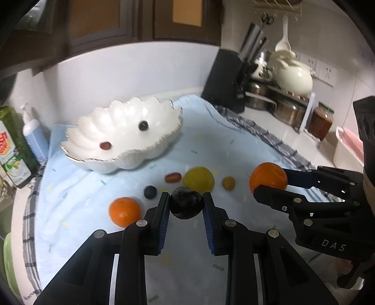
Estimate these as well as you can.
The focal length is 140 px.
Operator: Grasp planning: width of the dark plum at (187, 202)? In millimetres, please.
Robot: 28 mm
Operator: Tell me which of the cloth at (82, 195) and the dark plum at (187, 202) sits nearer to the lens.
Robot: the dark plum
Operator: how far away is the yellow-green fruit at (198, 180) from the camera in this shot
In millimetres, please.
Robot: 204 mm
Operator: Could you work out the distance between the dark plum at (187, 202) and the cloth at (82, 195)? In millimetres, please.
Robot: 219 mm
